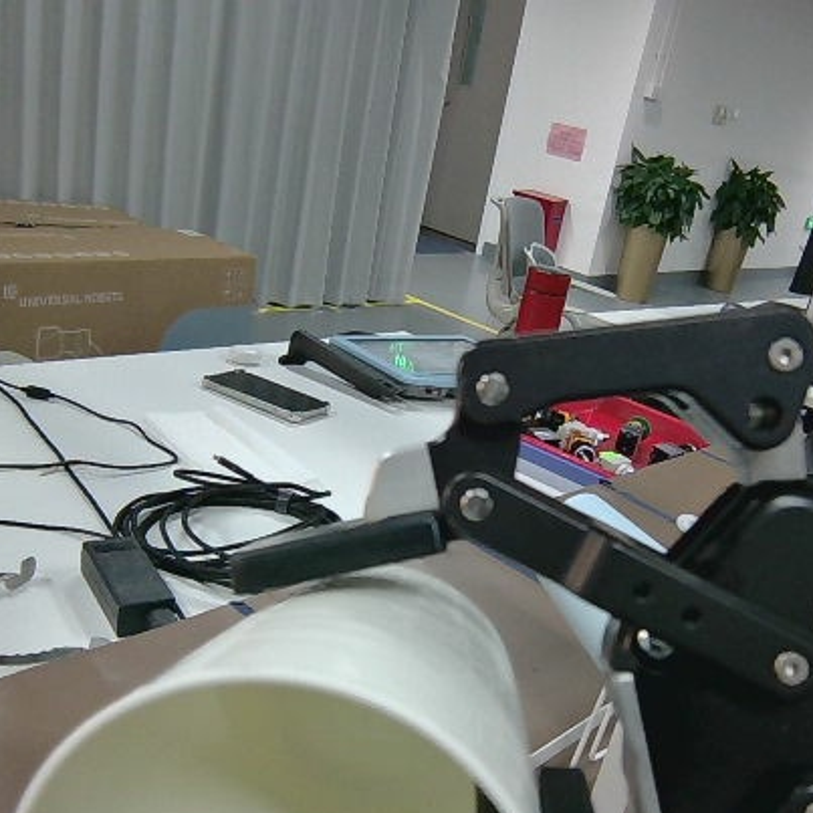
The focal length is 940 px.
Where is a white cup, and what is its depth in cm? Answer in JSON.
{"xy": [299, 765], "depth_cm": 19.7}
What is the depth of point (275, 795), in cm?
19.2
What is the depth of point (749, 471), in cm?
16.5
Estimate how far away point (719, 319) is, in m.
0.155
